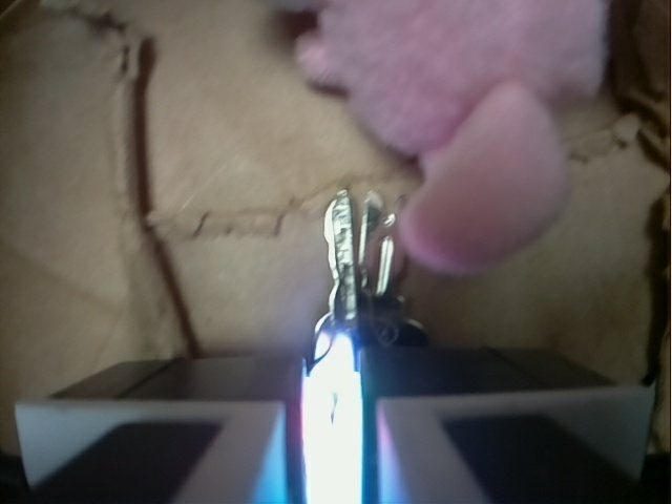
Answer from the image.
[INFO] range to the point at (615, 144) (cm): 6.5
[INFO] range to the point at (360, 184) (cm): 7.0
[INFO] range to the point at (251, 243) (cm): 7.2
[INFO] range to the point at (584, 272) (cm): 6.9
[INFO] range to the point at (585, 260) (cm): 6.9
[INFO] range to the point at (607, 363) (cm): 7.1
